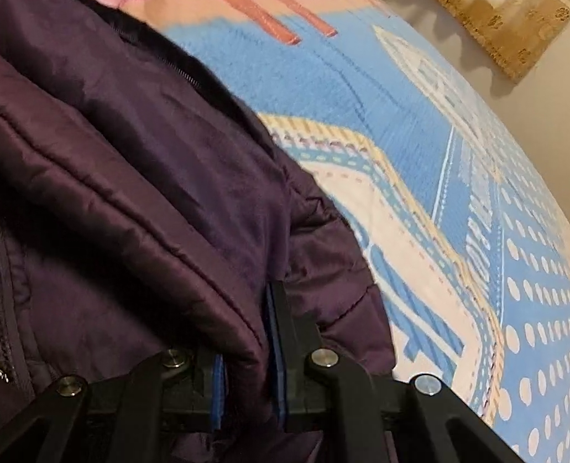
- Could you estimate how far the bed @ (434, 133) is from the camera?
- It's 37.8 cm away.
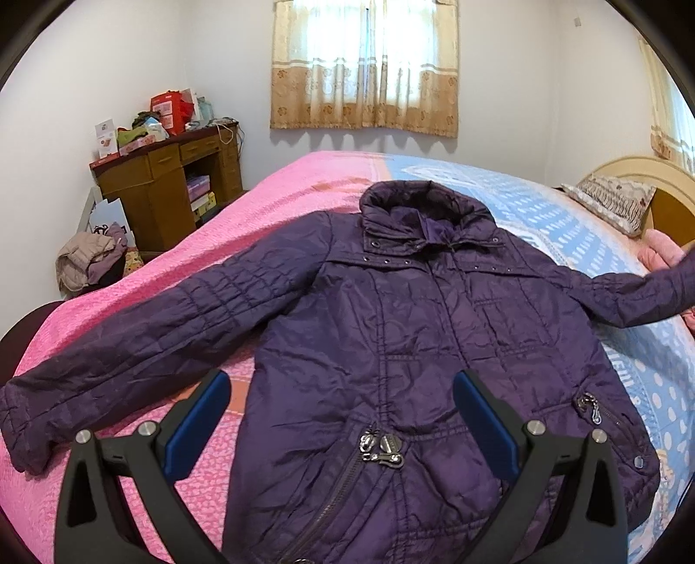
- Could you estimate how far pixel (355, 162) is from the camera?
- It's 93.7 cm away.
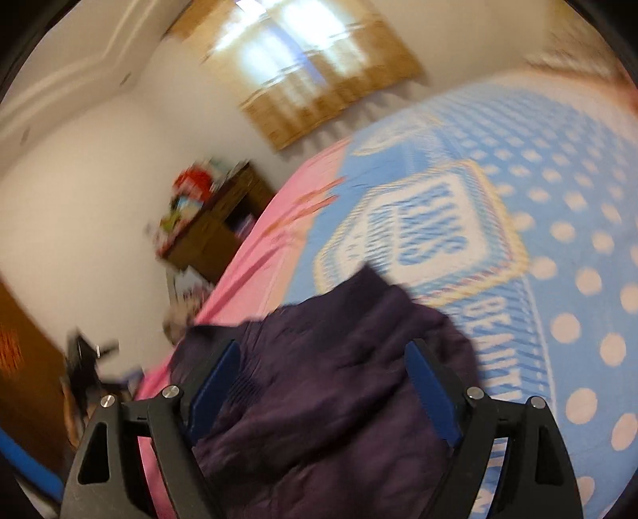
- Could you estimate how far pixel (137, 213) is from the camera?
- It's 162.6 cm away.
